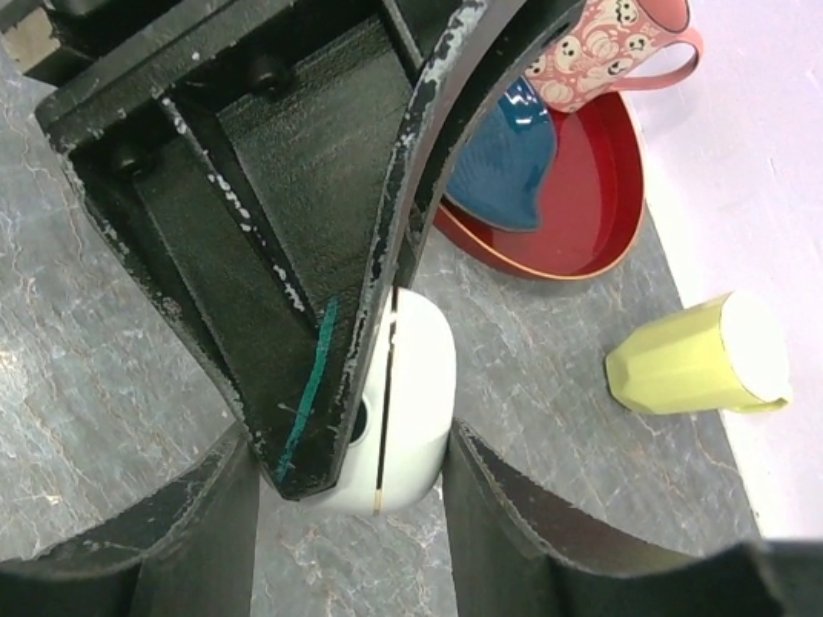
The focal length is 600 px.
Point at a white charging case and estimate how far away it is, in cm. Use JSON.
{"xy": [421, 376], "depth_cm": 13.0}
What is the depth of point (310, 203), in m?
0.111
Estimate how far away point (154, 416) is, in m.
0.326
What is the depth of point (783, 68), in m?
0.528
